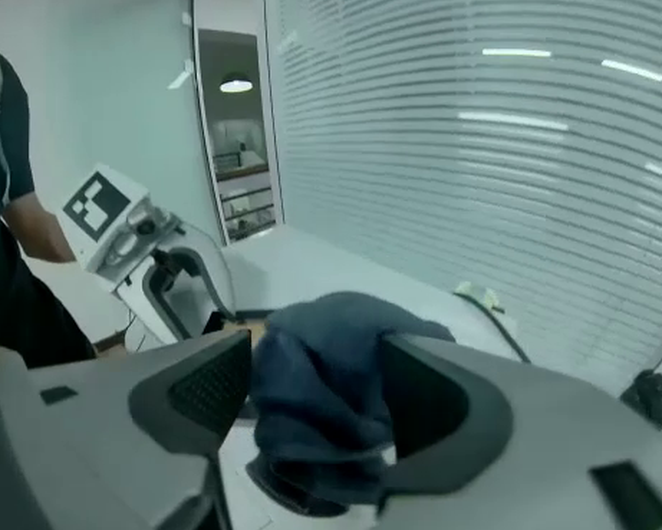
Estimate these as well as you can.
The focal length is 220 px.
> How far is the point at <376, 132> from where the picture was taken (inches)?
About 16.5 inches.
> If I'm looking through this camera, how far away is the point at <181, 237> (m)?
About 0.191 metres.
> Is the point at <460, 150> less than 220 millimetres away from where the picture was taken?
No.
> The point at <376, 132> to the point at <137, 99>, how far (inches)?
About 56.3 inches.
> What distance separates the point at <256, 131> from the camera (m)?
About 2.485 metres.
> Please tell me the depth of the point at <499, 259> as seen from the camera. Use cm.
About 36.0 centimetres.
